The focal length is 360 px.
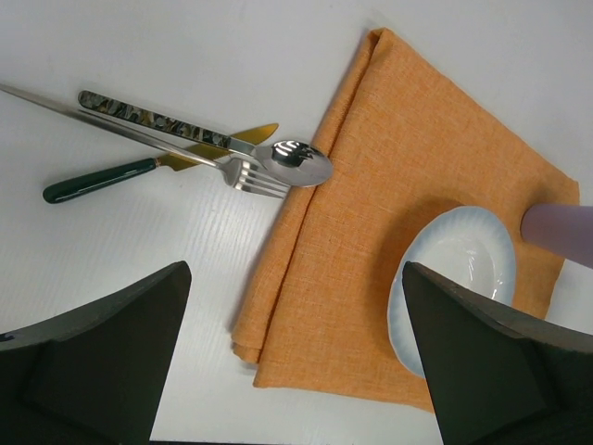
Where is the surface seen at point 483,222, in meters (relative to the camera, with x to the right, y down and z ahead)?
(0.216, -0.006, 0.423)

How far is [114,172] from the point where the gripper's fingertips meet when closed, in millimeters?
197

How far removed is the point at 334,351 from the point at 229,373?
11.1 cm

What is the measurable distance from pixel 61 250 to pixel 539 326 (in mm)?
304

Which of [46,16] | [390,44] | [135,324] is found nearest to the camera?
[135,324]

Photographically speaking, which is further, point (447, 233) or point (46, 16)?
point (447, 233)

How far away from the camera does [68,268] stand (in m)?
0.278

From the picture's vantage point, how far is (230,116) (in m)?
0.315

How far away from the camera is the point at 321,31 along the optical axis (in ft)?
1.117

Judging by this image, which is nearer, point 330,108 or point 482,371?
point 482,371

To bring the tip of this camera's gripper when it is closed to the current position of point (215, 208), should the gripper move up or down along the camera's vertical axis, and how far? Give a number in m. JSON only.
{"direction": "up", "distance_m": 0.035}

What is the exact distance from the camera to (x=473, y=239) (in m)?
0.436

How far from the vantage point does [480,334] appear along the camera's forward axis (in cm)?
8.6

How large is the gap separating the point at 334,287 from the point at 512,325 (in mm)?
302

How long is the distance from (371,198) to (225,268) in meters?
0.168

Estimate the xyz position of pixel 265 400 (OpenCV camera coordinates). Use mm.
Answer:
(-35, 178, 374)

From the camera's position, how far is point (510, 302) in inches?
18.31

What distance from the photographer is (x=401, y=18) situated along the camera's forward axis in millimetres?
378

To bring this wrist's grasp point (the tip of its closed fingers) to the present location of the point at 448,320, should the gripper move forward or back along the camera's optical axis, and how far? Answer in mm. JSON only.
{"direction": "back", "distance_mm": 45}

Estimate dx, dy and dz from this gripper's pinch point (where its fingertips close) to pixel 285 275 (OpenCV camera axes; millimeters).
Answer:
(-11, 29, 206)

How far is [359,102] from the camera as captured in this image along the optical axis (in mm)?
347

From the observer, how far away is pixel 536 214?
0.498 meters

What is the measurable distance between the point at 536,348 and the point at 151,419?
109 millimetres

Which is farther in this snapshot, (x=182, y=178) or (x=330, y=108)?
(x=330, y=108)

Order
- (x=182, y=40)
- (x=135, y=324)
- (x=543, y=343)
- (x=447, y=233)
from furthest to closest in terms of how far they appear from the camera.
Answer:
(x=447, y=233)
(x=182, y=40)
(x=135, y=324)
(x=543, y=343)

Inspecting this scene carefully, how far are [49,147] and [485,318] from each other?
0.296m

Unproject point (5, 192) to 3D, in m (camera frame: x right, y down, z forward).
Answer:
(-0.207, -0.025, 0.254)
